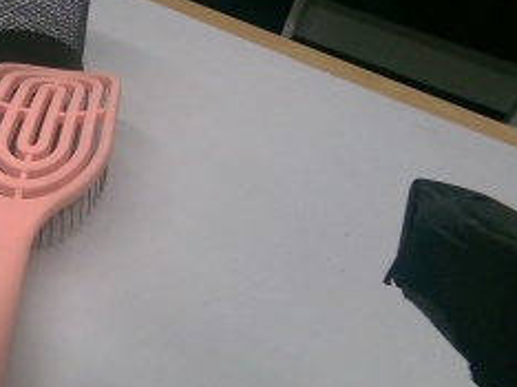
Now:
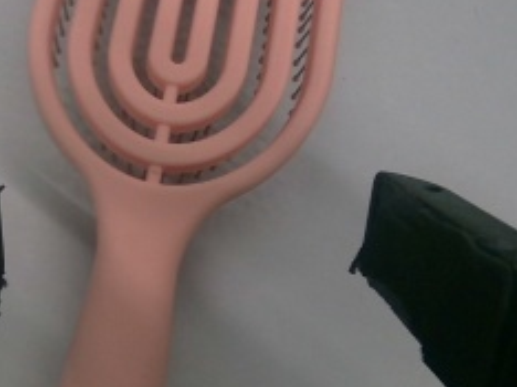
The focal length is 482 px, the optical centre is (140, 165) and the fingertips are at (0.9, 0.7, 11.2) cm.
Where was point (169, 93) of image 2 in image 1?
[27, 158]
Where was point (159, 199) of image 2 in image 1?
[20, 206]
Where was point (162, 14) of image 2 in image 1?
[24, 125]
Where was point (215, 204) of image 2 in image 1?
[52, 208]
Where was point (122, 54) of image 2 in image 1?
[2, 142]
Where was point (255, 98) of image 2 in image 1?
[75, 157]
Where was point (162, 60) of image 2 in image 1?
[23, 144]
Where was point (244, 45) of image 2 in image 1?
[66, 138]
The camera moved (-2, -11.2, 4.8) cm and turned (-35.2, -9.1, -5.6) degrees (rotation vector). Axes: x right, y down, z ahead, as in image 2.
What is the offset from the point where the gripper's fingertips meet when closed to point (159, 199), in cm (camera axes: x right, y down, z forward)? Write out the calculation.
Match in image 1: (20, 206)
Lens distortion: small
Without the rotation = (20, 206) rotated by (35.2, 9.1, 5.6) degrees = (101, -124)
Parallax in y = -124 - 199 = -323 px
Pixels from centre = -124 - 165 = -289 px
Depth = (focal length × move down - pixels from centre × move ahead) / parallax = (482 × (-11.2) - (-289) × 4.8) / (-323) = (-5398.4 - (-1387.2)) / (-323) = -4011.2 / (-323) = 12.4 cm
Right of the camera = (x - centre x) × depth / focal length = (159 - 140) × 12.4 / 482 = 0.5 cm
Down from the camera = (y - centre y) × depth / focal length = (199 - 165) × 12.4 / 482 = 0.9 cm
Offset = (right, down, depth) - fingertips = (0.5, 0.9, 12.4) - (0.9, 0.7, 11.2) = (-0.4, 0.2, 1.2) cm
Between the fingers? maybe
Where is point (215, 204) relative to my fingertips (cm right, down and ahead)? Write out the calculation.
Match in image 1: (52, 208)
Lens distortion: small
Without the rotation = (52, 208) rotated by (35.2, 9.1, 5.6) degrees = (137, -119)
Parallax in y = -119 - 204 = -323 px
Pixels from centre = -119 - 165 = -284 px
Depth = (focal length × move down - pixels from centre × move ahead) / parallax = (482 × (-11.2) - (-284) × 4.8) / (-323) = (-5398.4 - (-1363.2)) / (-323) = -4035.2 / (-323) = 12.5 cm
Right of the camera = (x - centre x) × depth / focal length = (215 - 140) × 12.5 / 482 = 1.9 cm
Down from the camera = (y - centre y) × depth / focal length = (204 - 165) × 12.5 / 482 = 1.0 cm
Offset = (right, down, depth) - fingertips = (1.9, 1.0, 12.5) - (0.9, 0.7, 11.2) = (1.0, 0.3, 1.3) cm
Between the fingers? maybe
